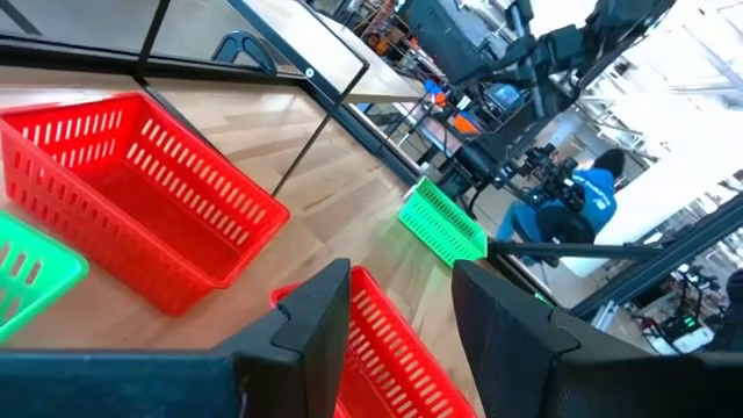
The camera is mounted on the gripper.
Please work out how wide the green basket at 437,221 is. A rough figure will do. 14 centimetres wide.
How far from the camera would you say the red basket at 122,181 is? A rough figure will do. 29 centimetres, roughly.
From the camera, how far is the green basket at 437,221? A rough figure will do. 59 centimetres from the camera.
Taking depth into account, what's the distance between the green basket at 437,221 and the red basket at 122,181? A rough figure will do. It's about 42 centimetres.
